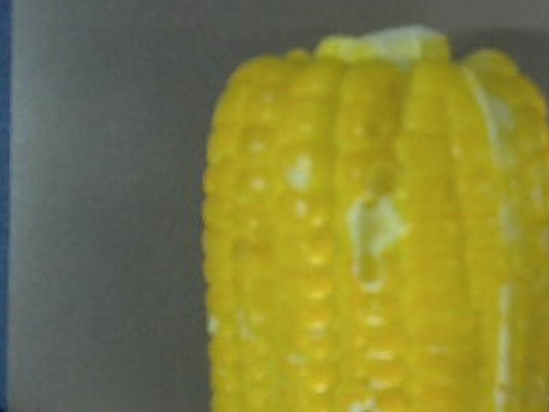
<question>Which is nearer in depth, the spot at pixel (252, 411) or the spot at pixel (291, 42)?</question>
<answer>spot at pixel (252, 411)</answer>
<question>i need the depth for the spot at pixel (366, 321)
Use centimeters. Just the number.</question>
<answer>10.7</answer>
<question>From where this photo was taken, how far away is the spot at pixel (59, 109)? Use centimeters. Just the number.</question>
<answer>15.8</answer>
<question>Distance of the spot at pixel (291, 176) from the lens? Use centimeters. Just the number.</question>
<answer>10.7</answer>
<question>How far is the spot at pixel (489, 353) from me, looking through this camera? Use centimeters. Just the number.</question>
<answer>11.0</answer>
<question>Camera distance of the spot at pixel (248, 173)? Use centimeters. Just the number.</question>
<answer>11.0</answer>
<question>What is the Euclidean distance between the spot at pixel (59, 109) and the spot at pixel (252, 411)? Use centimeters. Just the number.</question>
<answer>7.1</answer>
